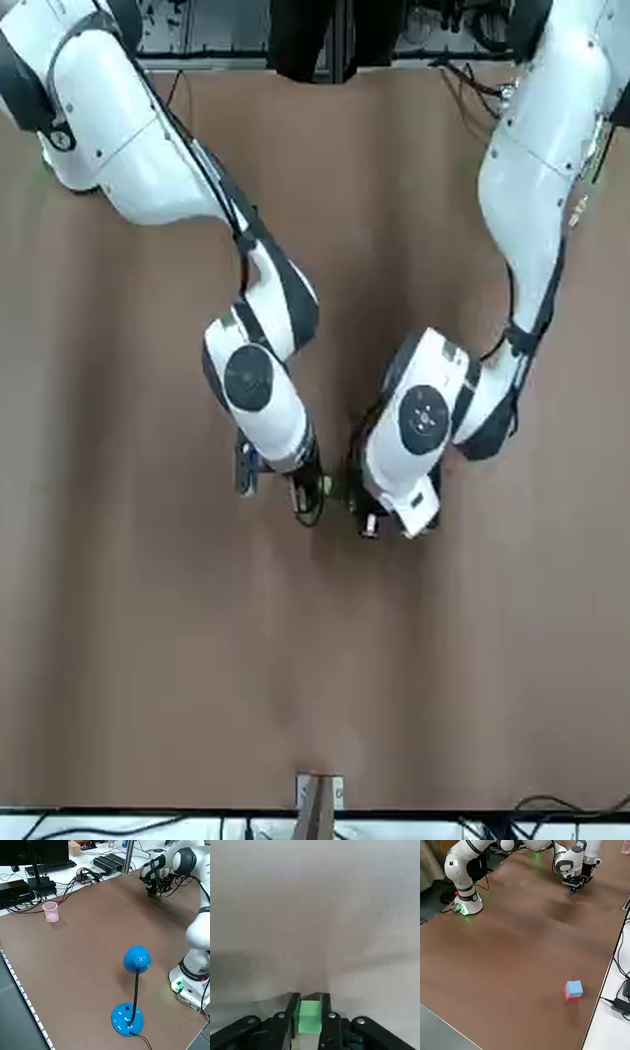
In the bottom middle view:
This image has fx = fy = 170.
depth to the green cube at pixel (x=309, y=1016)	13 centimetres
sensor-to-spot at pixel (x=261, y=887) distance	13 centimetres
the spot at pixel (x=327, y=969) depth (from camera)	15 centimetres
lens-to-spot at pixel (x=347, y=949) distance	15 centimetres
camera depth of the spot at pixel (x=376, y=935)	14 centimetres
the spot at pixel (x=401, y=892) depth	13 centimetres
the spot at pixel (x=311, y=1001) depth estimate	15 centimetres
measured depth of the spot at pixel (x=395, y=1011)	17 centimetres
